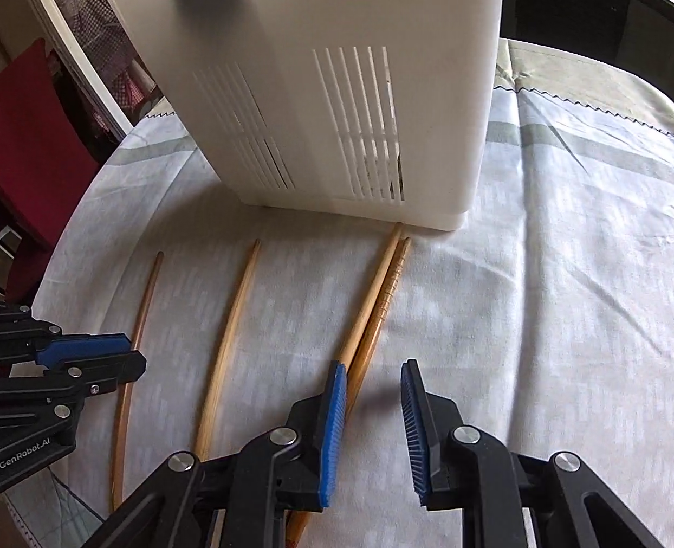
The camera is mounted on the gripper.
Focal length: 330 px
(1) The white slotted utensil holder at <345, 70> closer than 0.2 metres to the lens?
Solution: yes
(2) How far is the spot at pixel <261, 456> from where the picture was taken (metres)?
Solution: 0.070 metres
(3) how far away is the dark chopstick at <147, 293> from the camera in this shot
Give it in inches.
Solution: 7.2 inches
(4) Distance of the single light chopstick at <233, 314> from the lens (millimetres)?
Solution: 159 millimetres
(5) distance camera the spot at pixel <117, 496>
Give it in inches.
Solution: 4.9 inches
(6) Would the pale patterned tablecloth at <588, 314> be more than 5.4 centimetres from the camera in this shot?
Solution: yes
